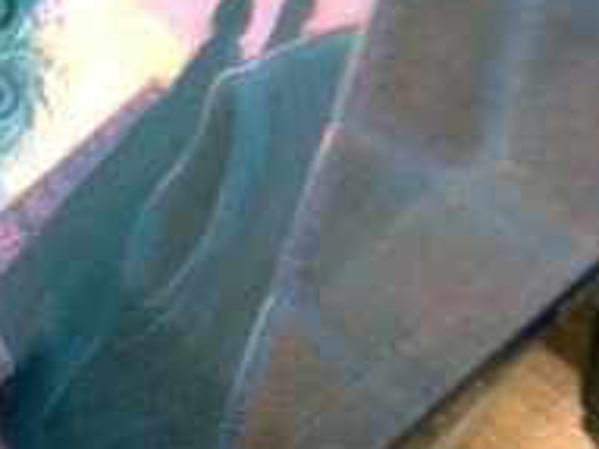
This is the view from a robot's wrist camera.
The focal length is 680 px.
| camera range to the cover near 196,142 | 10.5 cm. |
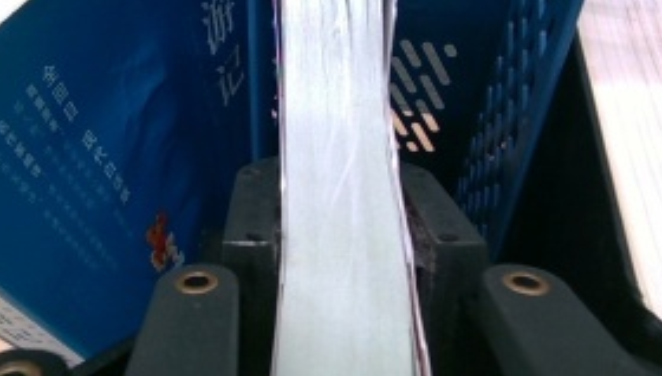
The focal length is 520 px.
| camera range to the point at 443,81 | 27.5 cm. |
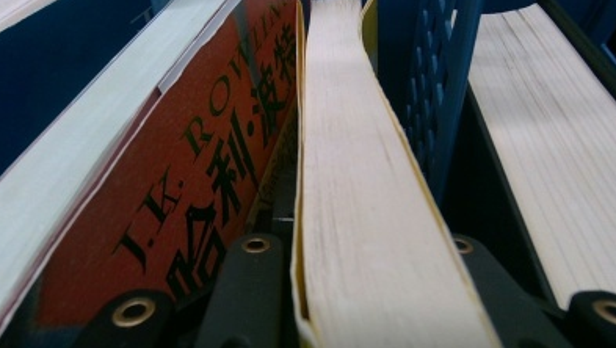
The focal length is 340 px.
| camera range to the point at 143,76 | 7.0 cm. |
